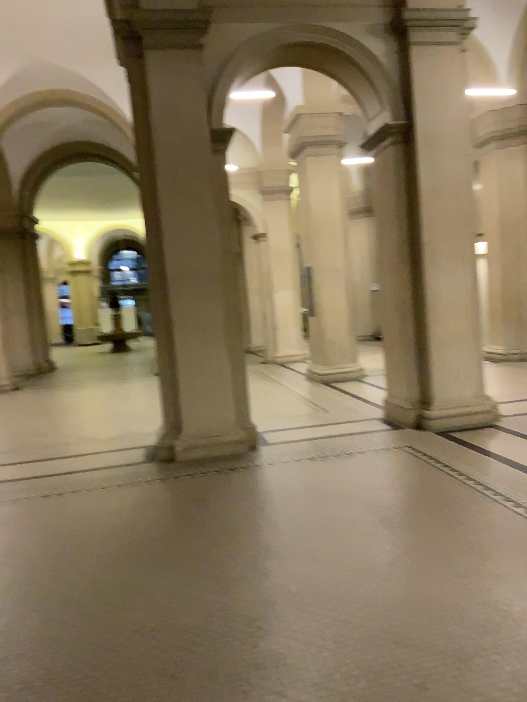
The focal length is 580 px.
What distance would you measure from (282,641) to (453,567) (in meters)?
1.06

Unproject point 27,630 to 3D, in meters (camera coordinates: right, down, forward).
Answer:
(-1.12, 1.38, 2.80)

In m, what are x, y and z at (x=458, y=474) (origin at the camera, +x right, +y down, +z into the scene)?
(1.54, 1.03, 4.59)

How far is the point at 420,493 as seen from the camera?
4238mm

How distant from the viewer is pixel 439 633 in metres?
2.49

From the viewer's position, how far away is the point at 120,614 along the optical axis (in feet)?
9.42

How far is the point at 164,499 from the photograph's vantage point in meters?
4.58

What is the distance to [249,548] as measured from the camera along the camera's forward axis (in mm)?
3531

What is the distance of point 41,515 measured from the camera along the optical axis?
4.45m

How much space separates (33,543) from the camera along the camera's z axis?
3920mm

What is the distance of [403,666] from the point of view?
2289 mm

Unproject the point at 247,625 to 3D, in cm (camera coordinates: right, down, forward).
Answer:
(-7, 130, 269)

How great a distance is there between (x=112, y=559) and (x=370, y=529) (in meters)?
1.60

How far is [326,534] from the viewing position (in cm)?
364
